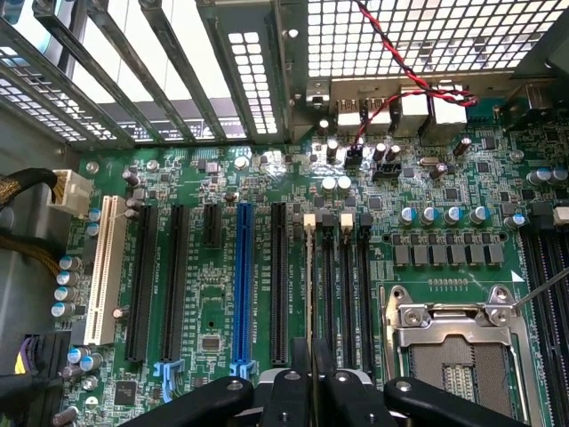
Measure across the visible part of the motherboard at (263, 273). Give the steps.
Real size ~ 28.0 cm
Opposite edges: (77, 273), (554, 273)
Apparent size = 554 - 77 = 477 px
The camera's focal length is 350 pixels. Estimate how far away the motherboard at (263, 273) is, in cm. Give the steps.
Depth = focal length * real size / apparent size = 350 * 28.0 / 477 = 20.5 cm
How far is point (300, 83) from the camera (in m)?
0.20
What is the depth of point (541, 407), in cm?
17.9
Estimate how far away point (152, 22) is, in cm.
13.3
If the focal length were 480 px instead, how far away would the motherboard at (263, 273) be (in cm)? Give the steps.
Depth = focal length * real size / apparent size = 480 * 28.0 / 477 = 28.2 cm
